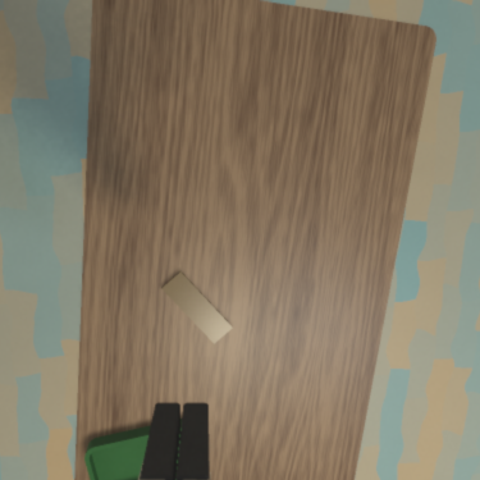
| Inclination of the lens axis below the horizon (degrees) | 75 |
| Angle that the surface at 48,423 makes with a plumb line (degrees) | 90 |
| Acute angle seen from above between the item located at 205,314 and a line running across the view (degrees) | 50 |
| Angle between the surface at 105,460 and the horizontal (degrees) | 0 |
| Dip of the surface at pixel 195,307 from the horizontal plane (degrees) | 0 |
